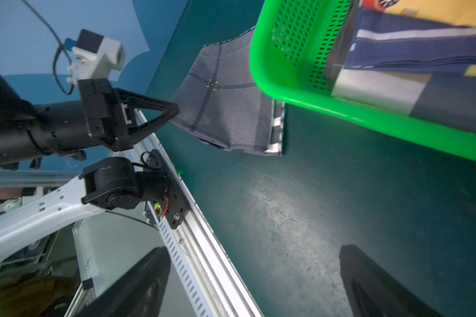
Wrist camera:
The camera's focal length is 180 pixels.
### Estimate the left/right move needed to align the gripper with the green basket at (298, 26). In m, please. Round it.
0.07 m right

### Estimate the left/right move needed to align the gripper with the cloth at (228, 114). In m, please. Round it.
0.04 m left

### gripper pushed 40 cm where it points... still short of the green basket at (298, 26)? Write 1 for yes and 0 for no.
0

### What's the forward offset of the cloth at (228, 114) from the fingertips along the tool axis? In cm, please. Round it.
30 cm

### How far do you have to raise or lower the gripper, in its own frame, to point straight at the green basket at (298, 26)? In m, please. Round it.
0.13 m up

